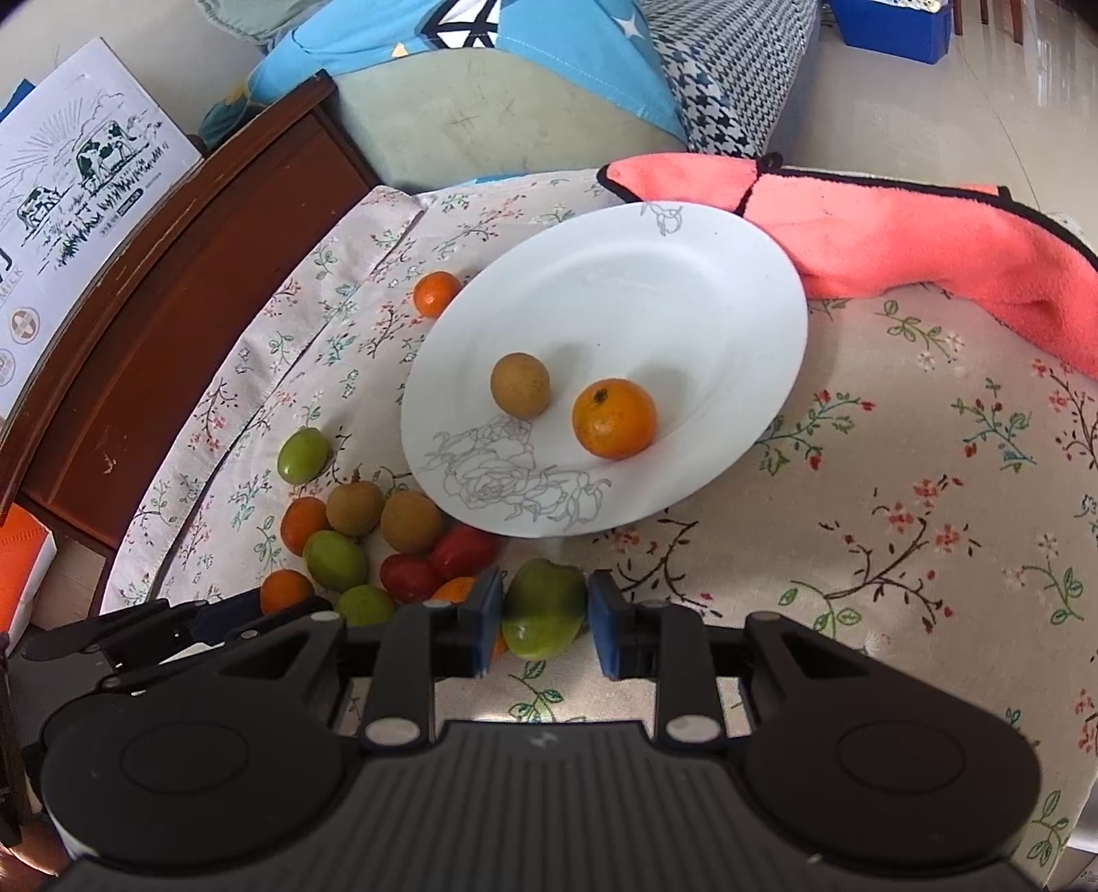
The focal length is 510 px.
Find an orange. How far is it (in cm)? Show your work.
Position in the image: (615, 410)
Edges: (571, 418), (657, 418)
Span in the image = 657 - 571 = 86 px
Actual span ≈ 3.1 cm
Depth = focal length · actual span / span in the image = 510 · 3.1 / 86 = 18.4 cm
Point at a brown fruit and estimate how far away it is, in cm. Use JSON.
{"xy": [413, 525], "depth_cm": 21.0}
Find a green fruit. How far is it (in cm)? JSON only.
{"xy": [302, 456], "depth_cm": 27.4}
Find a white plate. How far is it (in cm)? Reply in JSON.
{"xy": [684, 302], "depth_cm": 22.7}
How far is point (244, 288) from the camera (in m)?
0.379
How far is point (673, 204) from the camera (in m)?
0.252
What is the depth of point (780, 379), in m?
0.172
